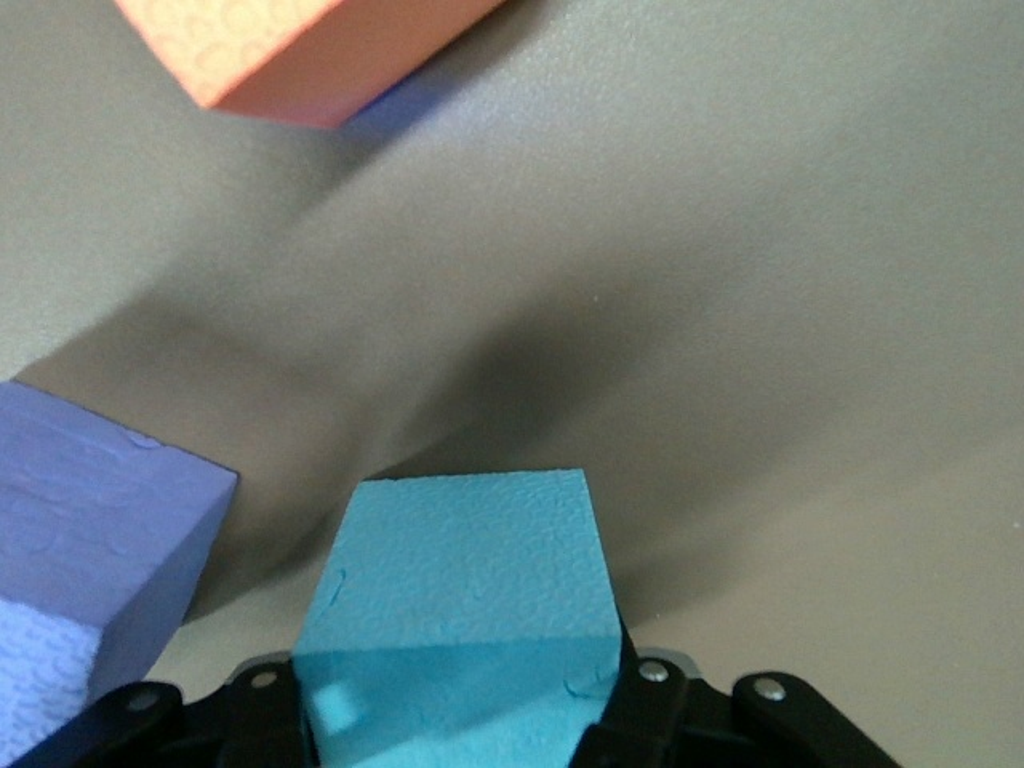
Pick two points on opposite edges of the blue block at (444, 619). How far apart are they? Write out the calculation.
Actual size ~ 5.7 cm
Edges: (308, 619), (616, 619)
Apparent size = 616 - 308 = 308 px
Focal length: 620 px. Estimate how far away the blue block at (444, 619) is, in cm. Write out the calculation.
Distance from the camera = focal length * actual size / apparent size = 620 * 5.7 / 308 = 11.5 cm
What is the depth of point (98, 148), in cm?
12.8
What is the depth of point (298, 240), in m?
0.14
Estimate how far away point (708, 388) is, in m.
0.15
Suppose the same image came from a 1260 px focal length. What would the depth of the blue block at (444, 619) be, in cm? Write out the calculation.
Distance from the camera = focal length * actual size / apparent size = 1260 * 5.7 / 308 = 23.3 cm
